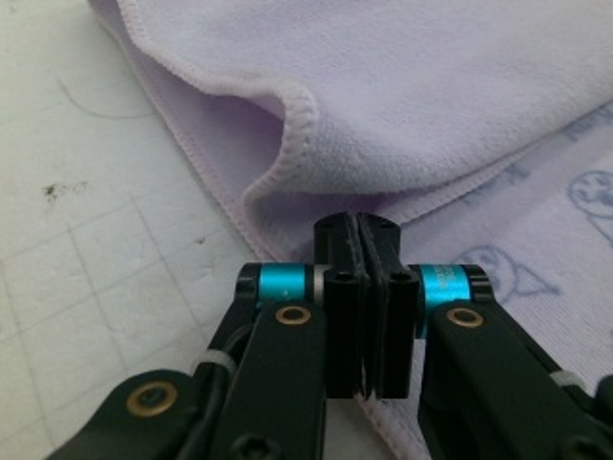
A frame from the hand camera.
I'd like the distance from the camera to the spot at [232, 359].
Approximately 2.7 inches.

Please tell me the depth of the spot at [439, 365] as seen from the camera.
Around 2.7 inches.

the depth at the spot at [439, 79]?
It's roughly 5.7 inches from the lens.

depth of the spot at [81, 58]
It's about 6.6 inches away.

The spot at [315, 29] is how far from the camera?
Estimated at 6.6 inches.

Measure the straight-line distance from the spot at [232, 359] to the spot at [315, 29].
Roughly 5.6 inches.

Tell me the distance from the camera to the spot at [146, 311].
The spot at [146, 311] sits about 4.3 inches away.

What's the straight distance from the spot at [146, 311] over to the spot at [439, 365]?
Roughly 3.0 inches in a straight line.

